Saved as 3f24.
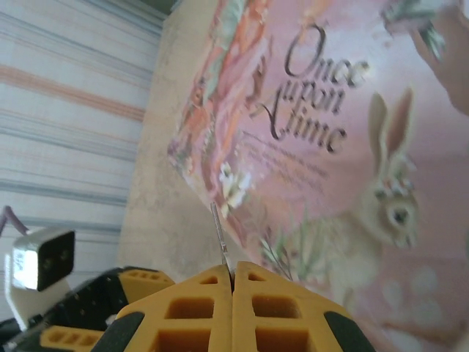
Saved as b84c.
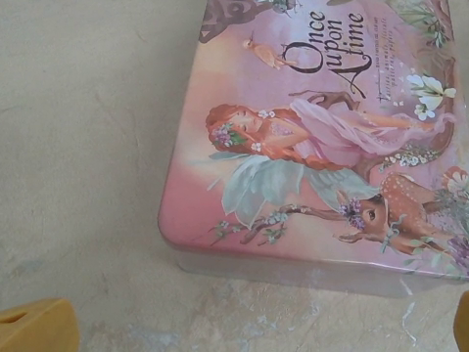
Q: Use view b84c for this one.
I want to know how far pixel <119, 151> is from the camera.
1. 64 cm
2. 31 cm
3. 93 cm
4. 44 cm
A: 2
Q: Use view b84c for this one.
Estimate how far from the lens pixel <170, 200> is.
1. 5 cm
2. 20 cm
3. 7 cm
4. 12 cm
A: 2
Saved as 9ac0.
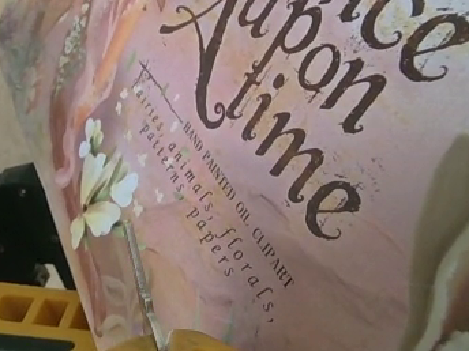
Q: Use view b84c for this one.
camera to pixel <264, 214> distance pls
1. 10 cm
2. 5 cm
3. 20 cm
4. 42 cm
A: 3
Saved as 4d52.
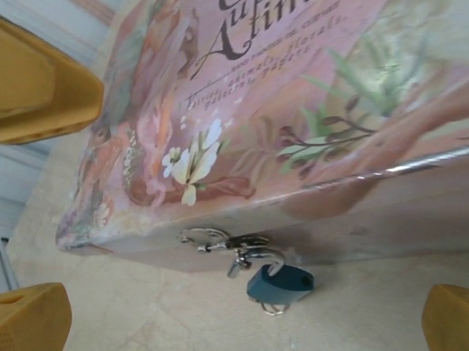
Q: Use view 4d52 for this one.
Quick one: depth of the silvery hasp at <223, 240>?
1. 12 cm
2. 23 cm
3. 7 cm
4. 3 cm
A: 1
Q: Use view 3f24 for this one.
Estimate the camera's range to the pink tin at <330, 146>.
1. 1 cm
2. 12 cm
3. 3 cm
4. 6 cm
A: 2
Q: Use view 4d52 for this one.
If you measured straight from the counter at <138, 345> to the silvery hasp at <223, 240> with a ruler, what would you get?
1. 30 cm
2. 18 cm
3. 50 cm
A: 2
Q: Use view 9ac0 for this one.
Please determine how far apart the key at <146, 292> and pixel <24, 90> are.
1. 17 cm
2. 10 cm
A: 2
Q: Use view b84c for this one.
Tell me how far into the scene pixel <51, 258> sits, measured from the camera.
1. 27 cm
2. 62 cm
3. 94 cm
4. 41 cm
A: 1
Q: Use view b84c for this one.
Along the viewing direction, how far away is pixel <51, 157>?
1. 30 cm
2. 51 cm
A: 1
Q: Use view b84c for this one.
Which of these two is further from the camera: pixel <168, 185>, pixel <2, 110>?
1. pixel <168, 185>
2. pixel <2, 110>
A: 2
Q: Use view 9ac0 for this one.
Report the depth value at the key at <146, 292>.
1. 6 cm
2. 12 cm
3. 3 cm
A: 2
